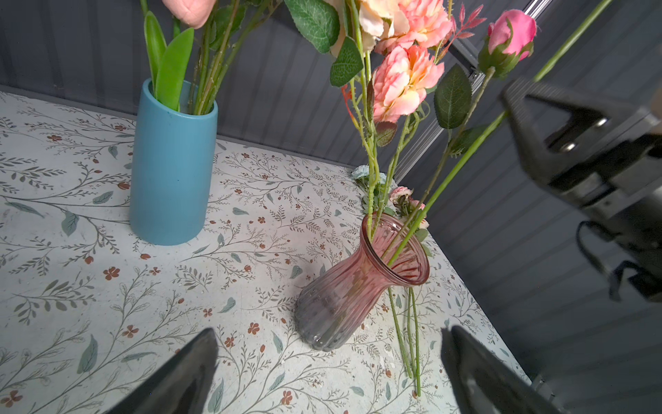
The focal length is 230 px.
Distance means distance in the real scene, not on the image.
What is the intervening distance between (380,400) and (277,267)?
0.864ft

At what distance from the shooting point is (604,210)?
158 millimetres

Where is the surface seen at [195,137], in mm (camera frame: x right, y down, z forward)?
(-151, -73, 258)

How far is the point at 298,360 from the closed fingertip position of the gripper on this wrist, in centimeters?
30.6

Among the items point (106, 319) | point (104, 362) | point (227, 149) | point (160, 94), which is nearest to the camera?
point (160, 94)

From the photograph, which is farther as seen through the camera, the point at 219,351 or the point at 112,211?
the point at 112,211

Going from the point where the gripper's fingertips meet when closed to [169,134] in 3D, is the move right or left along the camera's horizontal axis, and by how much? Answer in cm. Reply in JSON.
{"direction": "left", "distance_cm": 17.0}

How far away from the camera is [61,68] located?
16.74 inches

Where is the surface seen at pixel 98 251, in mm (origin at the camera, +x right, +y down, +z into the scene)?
(-312, 55, 311)

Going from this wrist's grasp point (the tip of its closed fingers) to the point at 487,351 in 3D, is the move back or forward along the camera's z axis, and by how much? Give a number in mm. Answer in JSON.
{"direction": "back", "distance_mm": 18}

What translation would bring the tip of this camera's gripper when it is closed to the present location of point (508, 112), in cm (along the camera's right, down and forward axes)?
(14.8, -12.5, 9.9)

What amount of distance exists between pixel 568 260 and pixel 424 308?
0.383m

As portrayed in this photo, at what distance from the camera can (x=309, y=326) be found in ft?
1.141

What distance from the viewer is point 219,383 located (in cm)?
28.7

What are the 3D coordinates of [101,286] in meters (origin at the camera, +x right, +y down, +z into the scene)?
(-0.287, 0.092, 0.289)

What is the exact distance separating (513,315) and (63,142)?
1.072 metres

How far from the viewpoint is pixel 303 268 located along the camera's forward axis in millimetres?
460

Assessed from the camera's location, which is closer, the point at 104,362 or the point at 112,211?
the point at 104,362

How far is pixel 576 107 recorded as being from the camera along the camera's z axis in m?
0.173

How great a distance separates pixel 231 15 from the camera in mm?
218

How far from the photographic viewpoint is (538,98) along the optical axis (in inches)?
7.19

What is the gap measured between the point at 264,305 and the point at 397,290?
0.320m

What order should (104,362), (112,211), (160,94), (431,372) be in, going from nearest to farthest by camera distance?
(160,94) < (104,362) < (112,211) < (431,372)

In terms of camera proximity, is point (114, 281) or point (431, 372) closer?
point (114, 281)

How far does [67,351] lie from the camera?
24.4 centimetres

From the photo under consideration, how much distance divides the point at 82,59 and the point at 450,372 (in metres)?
0.683

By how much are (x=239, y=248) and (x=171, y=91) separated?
25.9 centimetres
